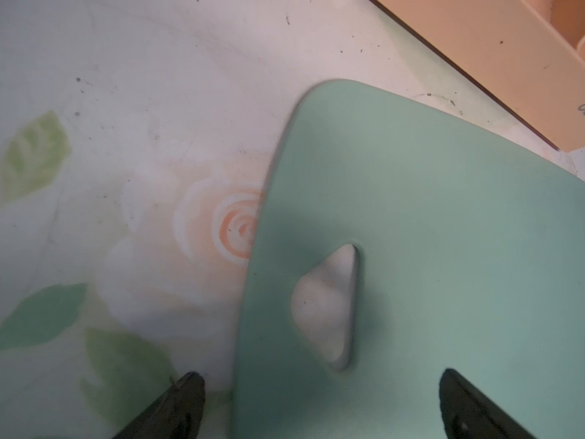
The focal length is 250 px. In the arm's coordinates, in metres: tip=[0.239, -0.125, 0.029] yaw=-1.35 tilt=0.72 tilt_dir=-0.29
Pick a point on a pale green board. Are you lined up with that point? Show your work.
Pale green board: at (497, 282)
Going straight down, the gripper lands at: (305, 359)
Gap right in the picture ~ 0.132 m
Gap up in the picture ~ 0.030 m
Picture right, in the arm's axes = (cos(yaw), sin(yaw)) = (cos(-1.35), sin(-1.35)) = (0.219, -0.976)
Picture up, in the arm's axes = (-sin(yaw), cos(yaw)) = (0.976, 0.219)
Move = gap right * picture right + gap up * picture up = 0.132 * (0.219, -0.976) + 0.030 * (0.976, 0.219) = (0.058, -0.122) m
Goal = tip + move = (0.239, -0.125) + (0.058, -0.122) = (0.297, -0.247) m
Distance to move = sqrt(0.058**2 + (-0.122)**2) = 0.135 m
Lined up (within 0.02 m)? 0.135 >= 0.02, so no
